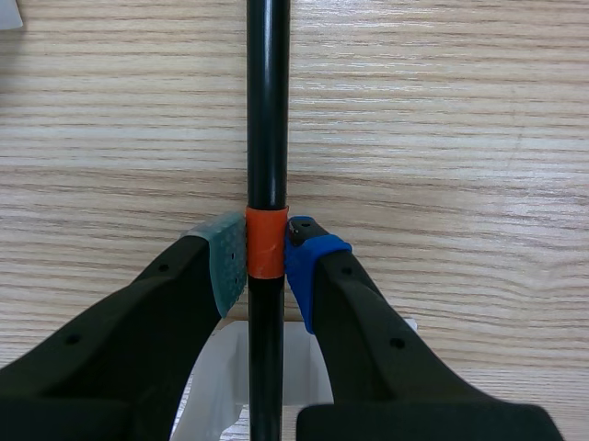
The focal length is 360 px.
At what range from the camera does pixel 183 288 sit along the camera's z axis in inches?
3.26

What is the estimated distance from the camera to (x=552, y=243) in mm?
136

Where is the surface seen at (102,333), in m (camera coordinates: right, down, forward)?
(-0.034, 0.020, 0.062)

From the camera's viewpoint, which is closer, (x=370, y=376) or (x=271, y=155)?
(x=370, y=376)

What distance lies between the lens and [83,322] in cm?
6.5

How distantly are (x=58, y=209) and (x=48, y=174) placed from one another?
0.01 meters

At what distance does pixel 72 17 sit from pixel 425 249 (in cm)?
14.4

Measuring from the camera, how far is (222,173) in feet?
0.42

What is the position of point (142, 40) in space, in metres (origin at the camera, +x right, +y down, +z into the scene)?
(-0.051, -0.057, 0.114)

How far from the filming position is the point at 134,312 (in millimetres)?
68

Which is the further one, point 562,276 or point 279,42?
point 562,276

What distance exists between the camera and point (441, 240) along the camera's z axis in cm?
13.7

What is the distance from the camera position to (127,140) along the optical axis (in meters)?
0.13

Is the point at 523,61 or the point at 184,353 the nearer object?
the point at 184,353

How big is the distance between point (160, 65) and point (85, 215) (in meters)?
0.06

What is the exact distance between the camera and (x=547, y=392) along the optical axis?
0.530ft

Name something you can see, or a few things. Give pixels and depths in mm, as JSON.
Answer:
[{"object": "black charging rod", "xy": [266, 110], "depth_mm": 97}]
